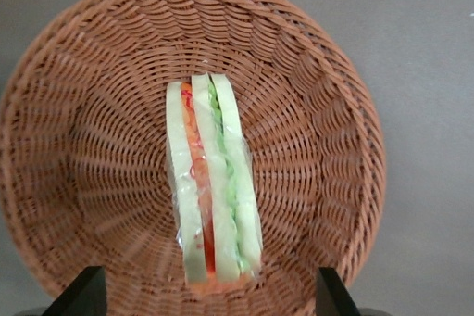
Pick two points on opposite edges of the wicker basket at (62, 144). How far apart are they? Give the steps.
Actual span ~ 28.9 cm
Opposite edges: (54, 296), (324, 32)
Span in the image = sqrt((324 - 54)**2 + (296 - 32)**2) = 378 px
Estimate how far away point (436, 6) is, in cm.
27.8
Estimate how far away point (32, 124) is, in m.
0.277
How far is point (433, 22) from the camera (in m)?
0.280
